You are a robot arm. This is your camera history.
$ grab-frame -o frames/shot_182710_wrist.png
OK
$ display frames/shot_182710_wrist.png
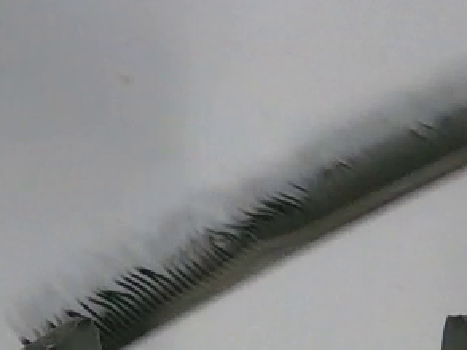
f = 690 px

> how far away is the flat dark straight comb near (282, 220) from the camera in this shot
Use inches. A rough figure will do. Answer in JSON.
{"result_in": 9}
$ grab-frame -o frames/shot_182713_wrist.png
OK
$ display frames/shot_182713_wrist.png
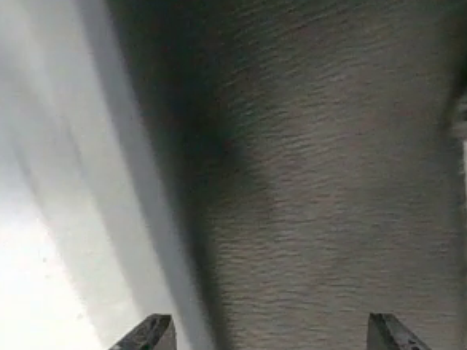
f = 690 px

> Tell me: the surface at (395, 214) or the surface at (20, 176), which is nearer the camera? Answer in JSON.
{"result": "surface at (20, 176)"}
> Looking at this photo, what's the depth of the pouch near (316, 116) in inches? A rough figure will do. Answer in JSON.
{"result_in": 7}
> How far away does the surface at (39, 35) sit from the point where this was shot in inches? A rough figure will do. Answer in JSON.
{"result_in": 6}
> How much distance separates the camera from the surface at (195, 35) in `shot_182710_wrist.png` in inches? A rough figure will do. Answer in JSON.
{"result_in": 8}
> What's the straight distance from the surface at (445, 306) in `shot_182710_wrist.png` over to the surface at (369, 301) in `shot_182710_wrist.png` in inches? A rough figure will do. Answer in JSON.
{"result_in": 1}
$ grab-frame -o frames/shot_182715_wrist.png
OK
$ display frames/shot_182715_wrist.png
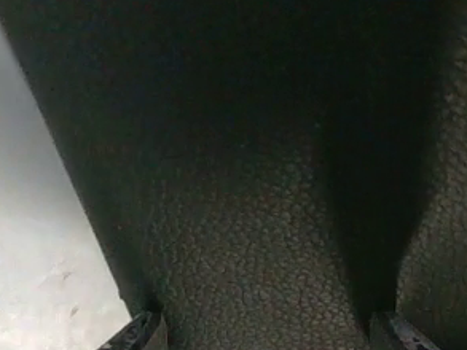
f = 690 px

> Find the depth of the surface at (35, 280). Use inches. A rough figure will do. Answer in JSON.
{"result_in": 6}
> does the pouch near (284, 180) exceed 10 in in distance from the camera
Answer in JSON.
{"result": false}
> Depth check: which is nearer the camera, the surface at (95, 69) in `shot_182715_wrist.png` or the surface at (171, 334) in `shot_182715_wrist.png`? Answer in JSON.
{"result": "surface at (95, 69) in `shot_182715_wrist.png`"}
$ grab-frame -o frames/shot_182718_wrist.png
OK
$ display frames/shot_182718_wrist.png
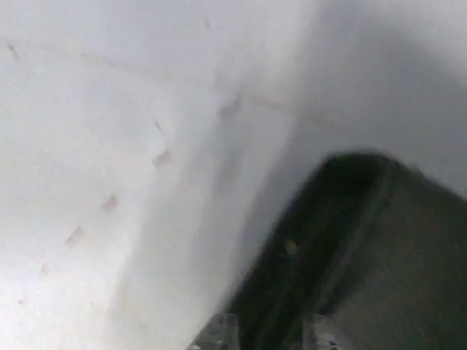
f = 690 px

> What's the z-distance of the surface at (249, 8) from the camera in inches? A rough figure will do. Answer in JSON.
{"result_in": 6}
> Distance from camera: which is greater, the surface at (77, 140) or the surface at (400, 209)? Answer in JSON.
{"result": "surface at (400, 209)"}
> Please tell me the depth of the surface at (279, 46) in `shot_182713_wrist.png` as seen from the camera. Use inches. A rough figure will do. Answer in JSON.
{"result_in": 6}
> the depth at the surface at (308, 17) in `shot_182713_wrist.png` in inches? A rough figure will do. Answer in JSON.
{"result_in": 6}
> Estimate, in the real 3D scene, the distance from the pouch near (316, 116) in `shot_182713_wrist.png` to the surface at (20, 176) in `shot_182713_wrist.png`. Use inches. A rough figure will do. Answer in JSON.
{"result_in": 3}
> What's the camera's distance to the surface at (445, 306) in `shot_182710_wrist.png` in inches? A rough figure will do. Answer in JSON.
{"result_in": 9}
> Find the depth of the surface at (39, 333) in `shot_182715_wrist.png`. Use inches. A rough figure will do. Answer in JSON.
{"result_in": 6}
